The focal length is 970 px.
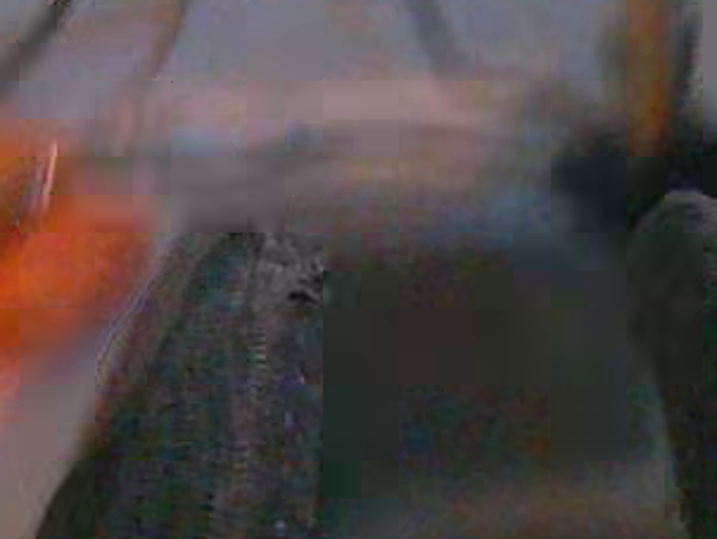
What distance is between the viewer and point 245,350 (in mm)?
74

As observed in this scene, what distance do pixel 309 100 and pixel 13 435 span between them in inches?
10.56

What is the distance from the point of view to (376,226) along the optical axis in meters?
0.510

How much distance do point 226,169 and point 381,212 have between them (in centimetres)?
9.4

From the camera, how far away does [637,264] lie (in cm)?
10.2

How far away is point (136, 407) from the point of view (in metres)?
0.068

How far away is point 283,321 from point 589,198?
0.477m

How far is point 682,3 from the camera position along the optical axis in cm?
49.4

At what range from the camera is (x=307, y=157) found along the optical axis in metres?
0.553

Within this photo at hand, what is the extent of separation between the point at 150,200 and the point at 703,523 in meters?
0.500

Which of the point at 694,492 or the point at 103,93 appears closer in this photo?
the point at 694,492

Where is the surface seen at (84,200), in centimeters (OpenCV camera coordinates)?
(-11.8, -3.0, 42.0)

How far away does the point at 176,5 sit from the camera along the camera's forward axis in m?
0.509

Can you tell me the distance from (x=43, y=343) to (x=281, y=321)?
1.103 ft

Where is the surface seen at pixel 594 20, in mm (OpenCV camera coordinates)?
(132, -140, 527)

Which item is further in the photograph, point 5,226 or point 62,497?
point 5,226

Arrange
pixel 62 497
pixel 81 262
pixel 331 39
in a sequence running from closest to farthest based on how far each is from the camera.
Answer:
1. pixel 62 497
2. pixel 81 262
3. pixel 331 39

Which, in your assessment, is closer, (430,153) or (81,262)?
(81,262)

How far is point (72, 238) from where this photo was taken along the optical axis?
42.0cm

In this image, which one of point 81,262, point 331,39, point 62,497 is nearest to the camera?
point 62,497

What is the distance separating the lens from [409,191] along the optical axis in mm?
555

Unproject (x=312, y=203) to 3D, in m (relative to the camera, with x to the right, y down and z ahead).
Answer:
(-0.026, -0.038, 0.547)

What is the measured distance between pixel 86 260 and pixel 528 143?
0.259 metres
